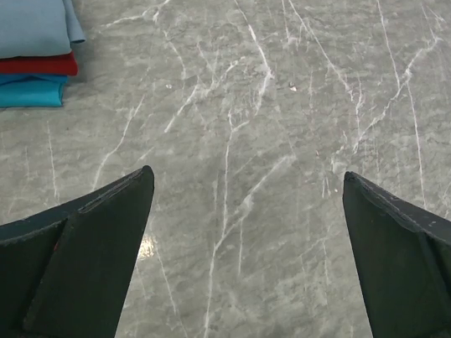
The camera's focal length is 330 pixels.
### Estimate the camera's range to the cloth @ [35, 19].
30.0 cm

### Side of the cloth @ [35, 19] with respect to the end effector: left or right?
Left

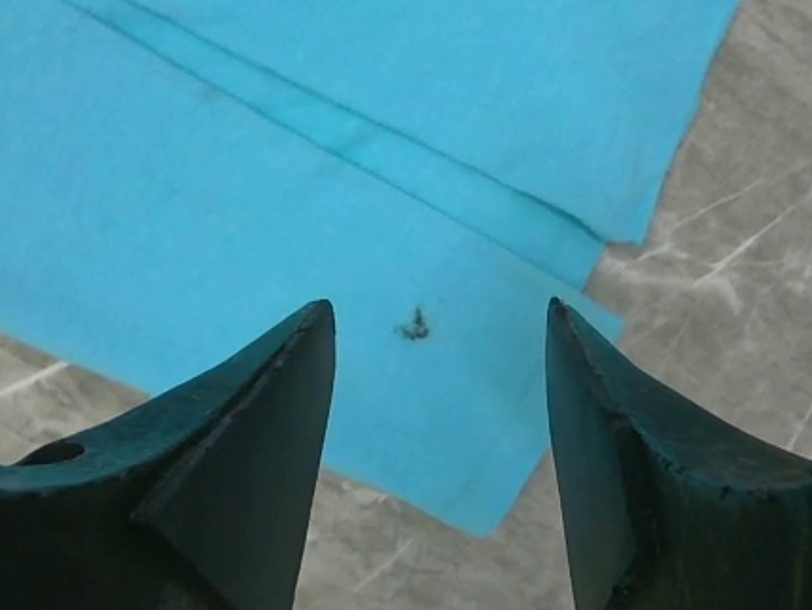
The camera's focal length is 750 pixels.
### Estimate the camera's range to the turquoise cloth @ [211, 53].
24.3 cm

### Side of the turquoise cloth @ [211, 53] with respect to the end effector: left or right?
Left

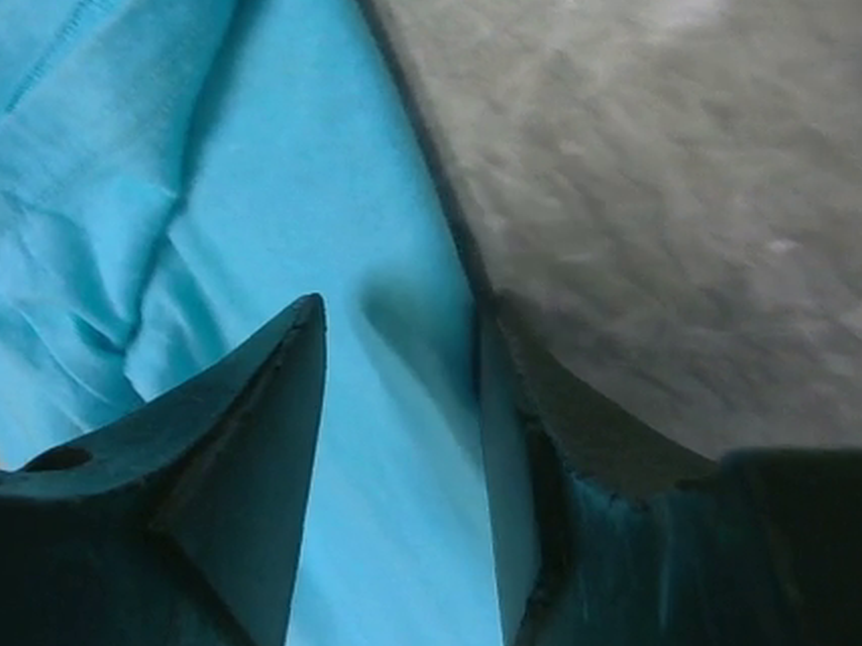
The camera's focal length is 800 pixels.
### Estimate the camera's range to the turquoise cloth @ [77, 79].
15.4 cm

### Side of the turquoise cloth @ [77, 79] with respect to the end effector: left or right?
Left

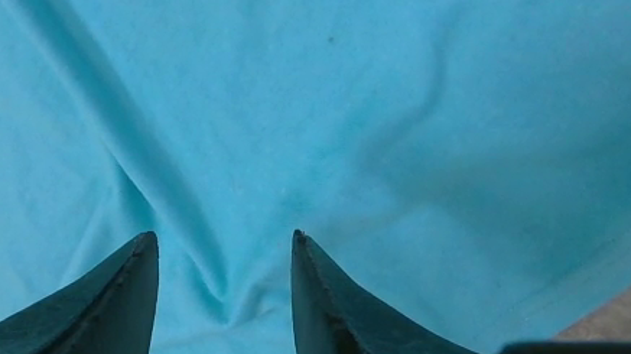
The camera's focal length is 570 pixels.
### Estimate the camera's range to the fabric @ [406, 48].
19.9 cm

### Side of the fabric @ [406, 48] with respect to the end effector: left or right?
Right

